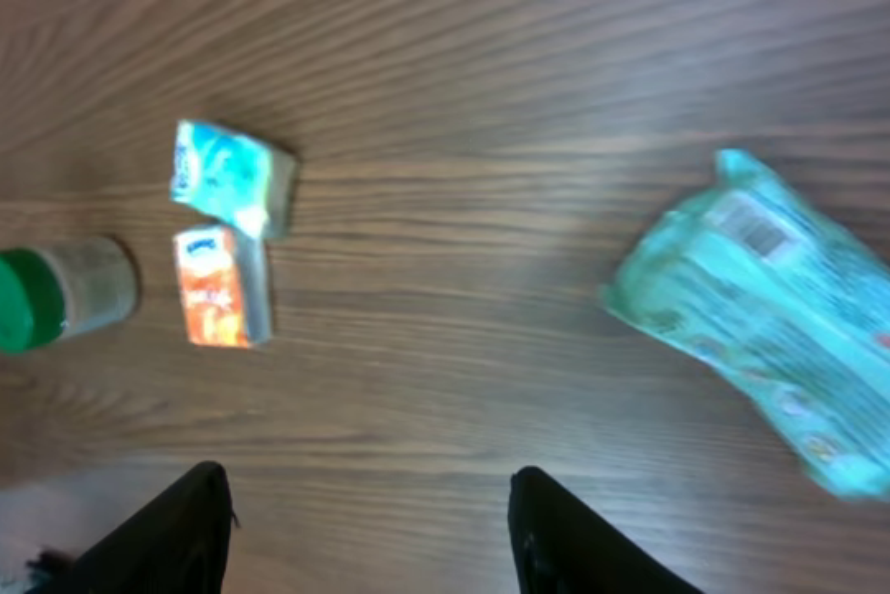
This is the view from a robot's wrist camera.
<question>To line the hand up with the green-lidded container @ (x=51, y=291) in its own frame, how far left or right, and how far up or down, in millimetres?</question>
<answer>205 mm to the left, 66 mm down</answer>
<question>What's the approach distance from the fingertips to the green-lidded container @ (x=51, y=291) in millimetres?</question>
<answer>approx. 232 mm</answer>
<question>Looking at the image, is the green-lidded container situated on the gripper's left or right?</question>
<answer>left</answer>
